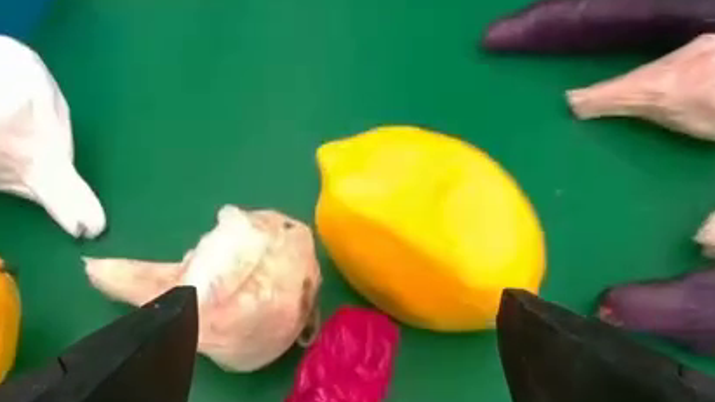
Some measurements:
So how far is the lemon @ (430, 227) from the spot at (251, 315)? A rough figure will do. 5 centimeters
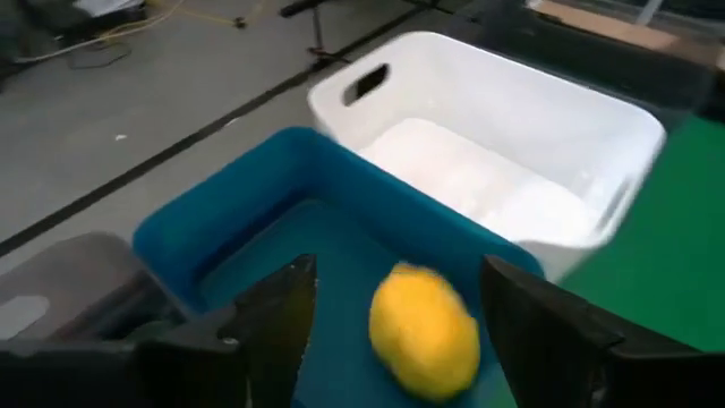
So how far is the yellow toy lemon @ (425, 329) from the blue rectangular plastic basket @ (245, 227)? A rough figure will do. 15 centimeters
